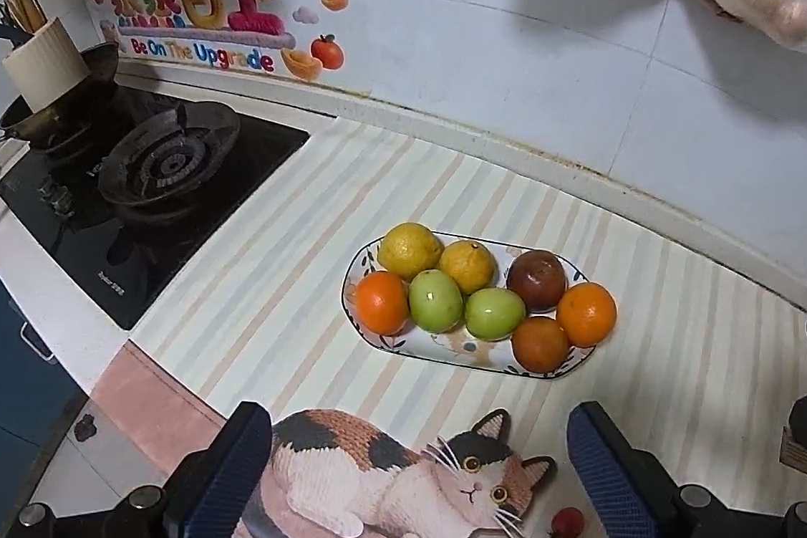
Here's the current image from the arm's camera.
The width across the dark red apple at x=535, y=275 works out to 2.5 inches.
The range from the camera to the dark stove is 21.2 inches.
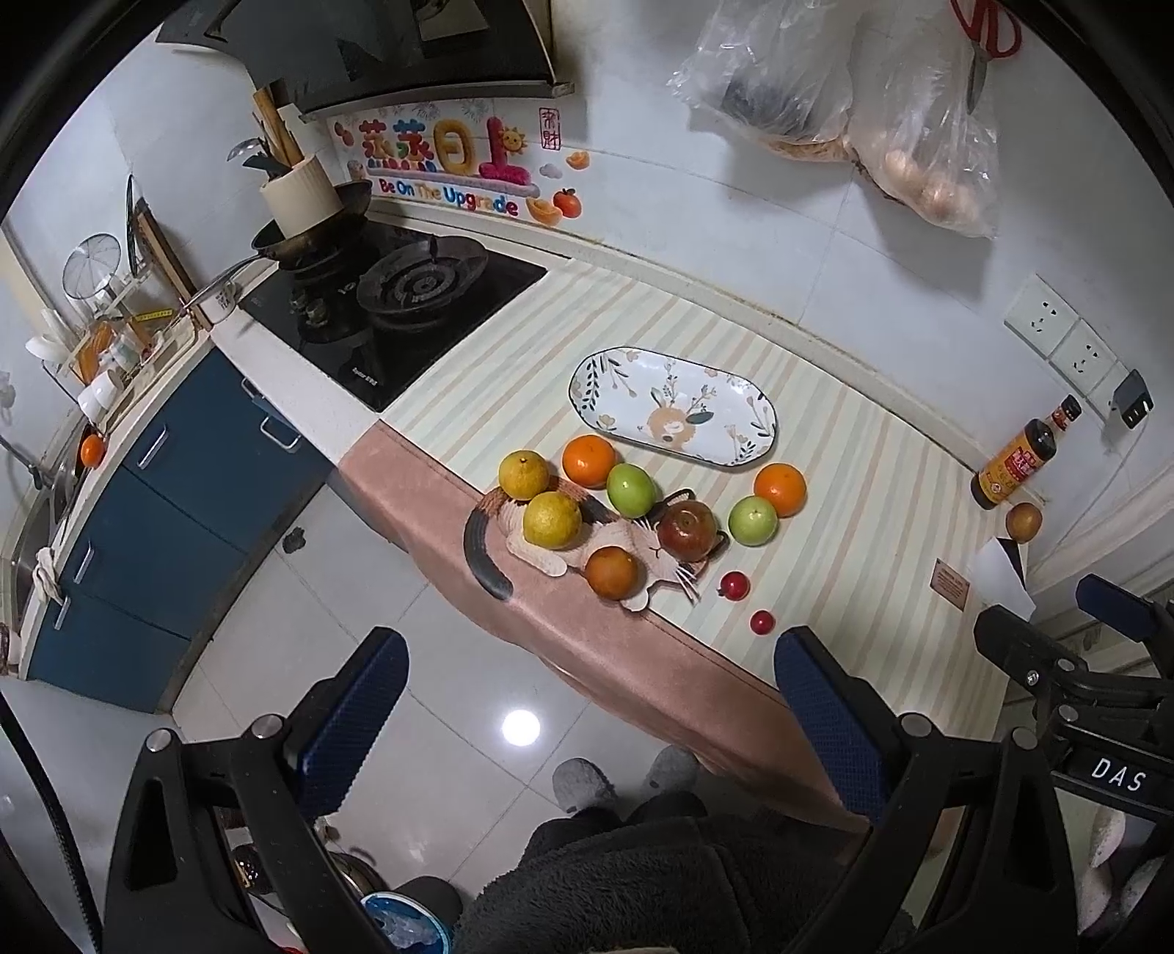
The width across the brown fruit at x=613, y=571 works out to 2.2 inches.
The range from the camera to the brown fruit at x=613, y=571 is 17.5 inches.
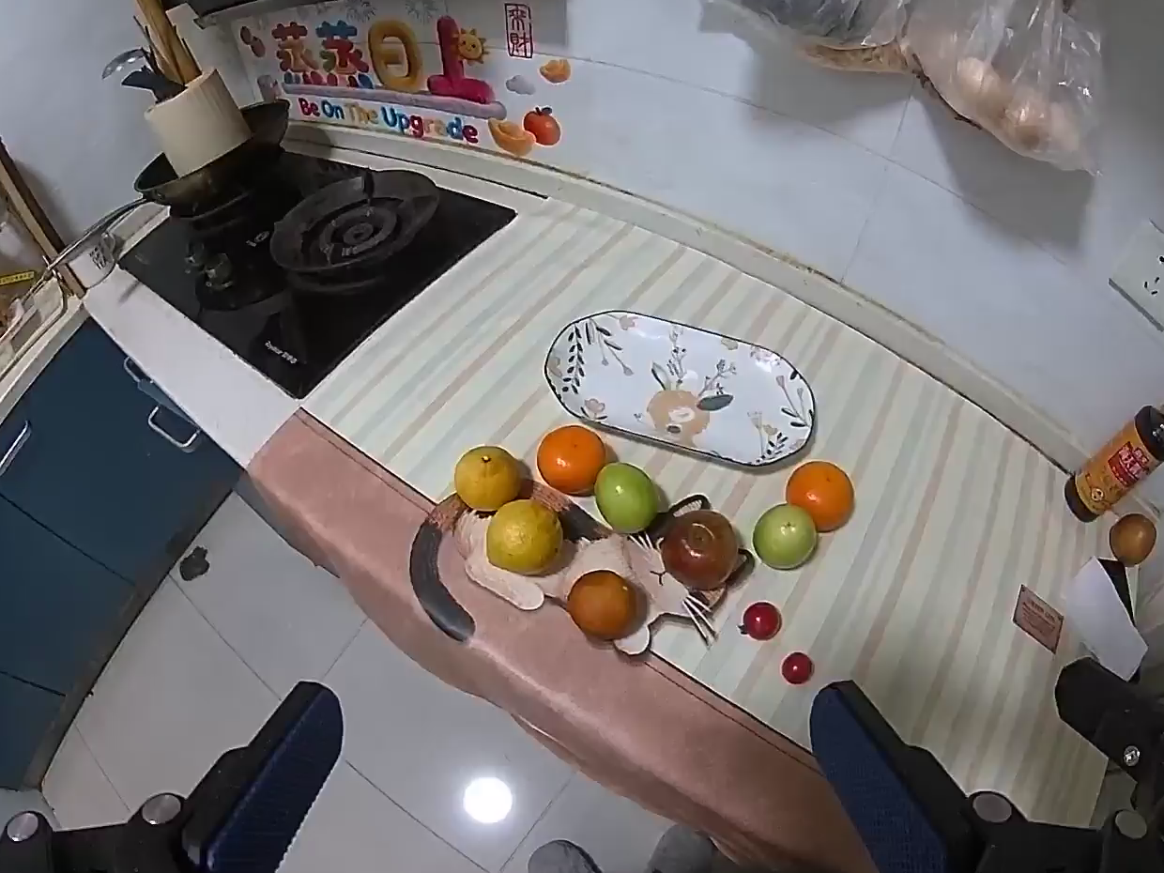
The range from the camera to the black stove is 27.6 inches.
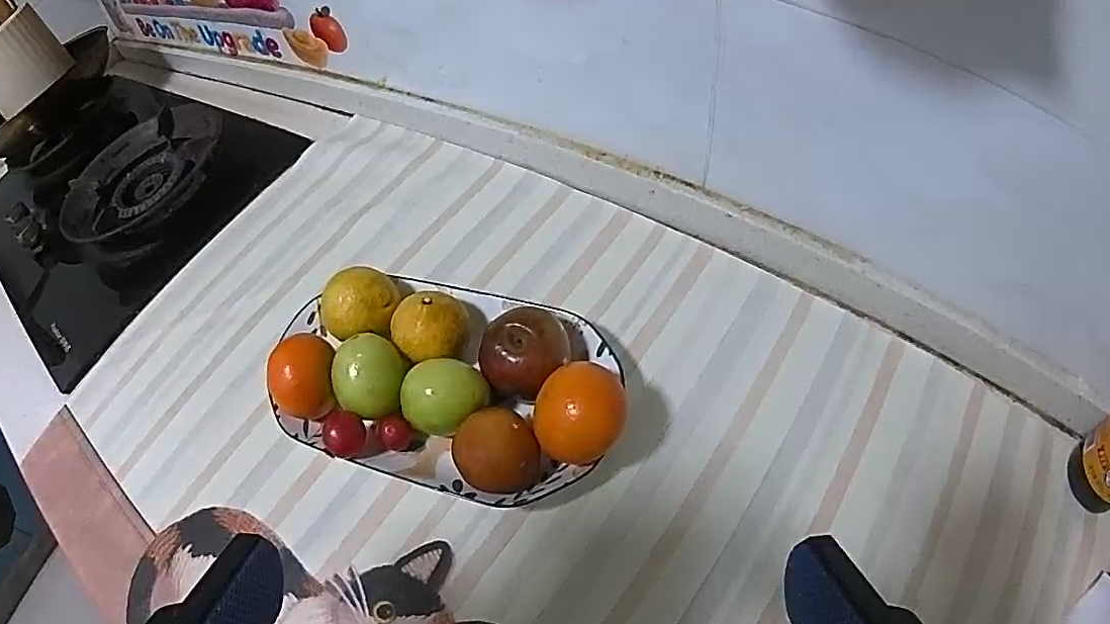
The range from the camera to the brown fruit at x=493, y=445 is 14.9 inches.
